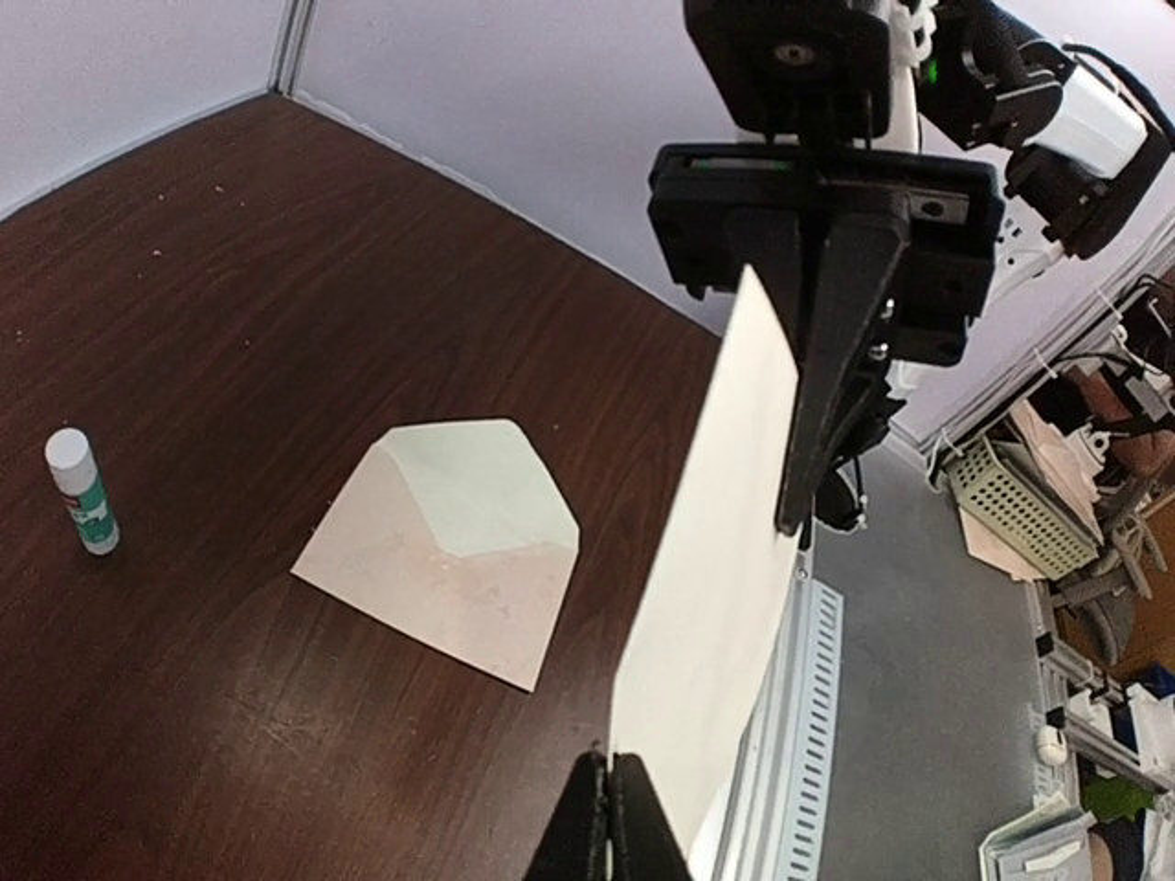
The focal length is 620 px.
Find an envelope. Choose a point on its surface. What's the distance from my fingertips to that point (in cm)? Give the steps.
Where the fingertips would meet: pixel (610, 779), depth ≈ 9.3 cm
Envelope: pixel (447, 540), depth ≈ 38.4 cm
Ahead = object depth − fingertip depth = 38.4 − 9.3 = 29.1 cm
Right of the fingertips ≈ -10.1 cm
Down from the fingertips ≈ -0.1 cm
Straight-line distance = √(ahead² + right² + down²) = √(29.1² + (-10.1)² + (-0.1)²) = 30.8 cm
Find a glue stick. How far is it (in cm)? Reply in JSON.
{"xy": [67, 450], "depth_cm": 21.3}
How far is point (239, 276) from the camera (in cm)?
43.0
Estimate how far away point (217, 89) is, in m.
0.549
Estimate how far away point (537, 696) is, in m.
0.354
